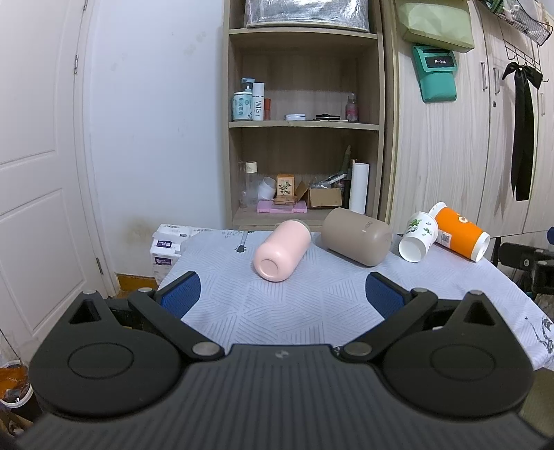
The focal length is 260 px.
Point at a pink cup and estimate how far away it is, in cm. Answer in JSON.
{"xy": [277, 257], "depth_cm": 34.2}
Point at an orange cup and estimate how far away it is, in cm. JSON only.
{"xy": [462, 236], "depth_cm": 40.0}
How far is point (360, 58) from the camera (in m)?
0.81
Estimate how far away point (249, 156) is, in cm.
101.9
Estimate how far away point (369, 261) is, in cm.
38.1
